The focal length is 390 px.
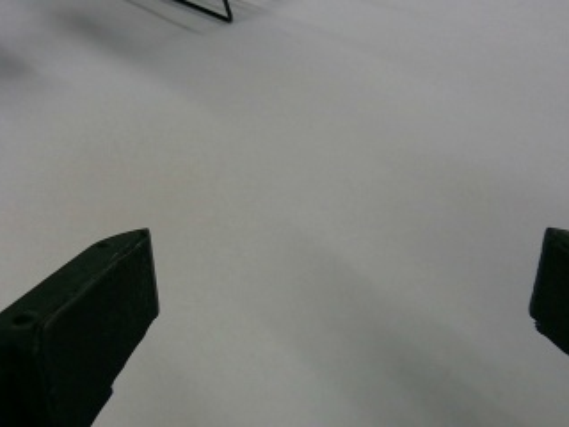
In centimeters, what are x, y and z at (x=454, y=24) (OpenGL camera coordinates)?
(12.8, 14.3, -28.3)

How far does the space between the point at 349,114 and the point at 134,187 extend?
139 mm

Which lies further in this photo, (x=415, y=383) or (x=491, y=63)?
(x=491, y=63)

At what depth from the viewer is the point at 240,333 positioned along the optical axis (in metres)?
0.170

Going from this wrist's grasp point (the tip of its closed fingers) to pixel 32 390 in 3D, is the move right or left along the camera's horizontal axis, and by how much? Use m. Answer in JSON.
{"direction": "left", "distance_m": 0.053}

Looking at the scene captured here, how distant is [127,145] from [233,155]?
77 mm

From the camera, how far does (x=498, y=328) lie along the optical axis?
15.2 centimetres

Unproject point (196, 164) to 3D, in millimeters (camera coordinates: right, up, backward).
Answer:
(-53, 30, -238)

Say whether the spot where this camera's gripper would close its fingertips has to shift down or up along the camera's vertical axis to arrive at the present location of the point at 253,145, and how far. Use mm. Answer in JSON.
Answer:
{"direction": "up", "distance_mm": 49}

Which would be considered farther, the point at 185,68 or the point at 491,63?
the point at 185,68

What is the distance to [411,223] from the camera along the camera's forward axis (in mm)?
188

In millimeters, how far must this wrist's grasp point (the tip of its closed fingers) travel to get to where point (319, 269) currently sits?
73

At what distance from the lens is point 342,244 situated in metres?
0.187

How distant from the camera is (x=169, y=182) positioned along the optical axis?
233 mm

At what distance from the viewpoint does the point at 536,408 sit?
0.133 metres

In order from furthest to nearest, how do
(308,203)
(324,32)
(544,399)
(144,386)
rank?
(324,32) > (308,203) > (144,386) > (544,399)

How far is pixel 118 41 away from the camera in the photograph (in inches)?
13.84

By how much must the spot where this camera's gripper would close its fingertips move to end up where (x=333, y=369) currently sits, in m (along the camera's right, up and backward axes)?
(0.004, -0.056, -0.042)

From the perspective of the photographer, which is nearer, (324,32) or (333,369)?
(333,369)

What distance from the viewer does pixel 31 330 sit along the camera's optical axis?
58 mm

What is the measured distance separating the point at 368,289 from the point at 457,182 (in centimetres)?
7.7

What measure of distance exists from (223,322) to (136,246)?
0.099 meters

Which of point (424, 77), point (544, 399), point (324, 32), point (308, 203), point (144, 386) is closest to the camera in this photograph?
point (544, 399)

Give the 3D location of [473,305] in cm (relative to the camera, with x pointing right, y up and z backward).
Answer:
(8.0, -3.9, -15.9)

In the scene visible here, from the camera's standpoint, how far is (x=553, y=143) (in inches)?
7.92

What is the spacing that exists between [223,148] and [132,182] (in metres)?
0.058

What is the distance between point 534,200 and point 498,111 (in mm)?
67
